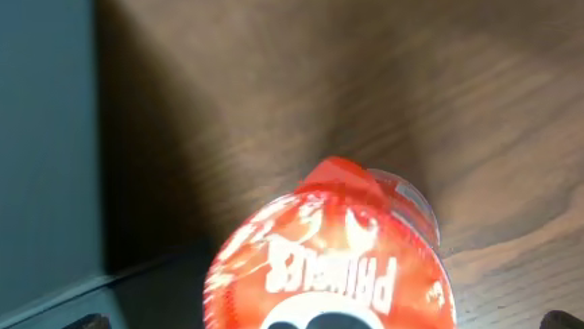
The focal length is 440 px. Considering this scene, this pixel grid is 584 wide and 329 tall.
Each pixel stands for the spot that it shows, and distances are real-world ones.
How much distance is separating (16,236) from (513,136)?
0.726 ft

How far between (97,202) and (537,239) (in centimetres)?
19.2

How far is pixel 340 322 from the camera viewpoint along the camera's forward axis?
0.401 feet

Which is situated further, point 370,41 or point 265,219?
point 370,41

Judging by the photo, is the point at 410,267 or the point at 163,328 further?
the point at 163,328

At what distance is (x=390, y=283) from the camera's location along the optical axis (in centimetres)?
11.7

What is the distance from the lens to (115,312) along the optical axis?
16.3 centimetres

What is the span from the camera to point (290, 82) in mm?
223

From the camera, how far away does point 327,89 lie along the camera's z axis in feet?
0.716

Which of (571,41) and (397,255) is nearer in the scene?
(397,255)

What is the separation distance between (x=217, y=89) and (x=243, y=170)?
0.044m

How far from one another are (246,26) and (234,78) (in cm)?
2.7

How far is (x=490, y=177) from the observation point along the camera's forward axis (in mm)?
198

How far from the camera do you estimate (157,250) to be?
249 mm

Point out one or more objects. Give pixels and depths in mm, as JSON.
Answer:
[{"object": "red chip can", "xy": [331, 302], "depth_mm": 123}]

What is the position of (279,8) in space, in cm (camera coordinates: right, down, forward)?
(-0.6, -7.8, 22.3)

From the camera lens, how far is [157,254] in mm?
249

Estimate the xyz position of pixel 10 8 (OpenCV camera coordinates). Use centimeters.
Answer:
(-16.3, -9.0, 26.8)
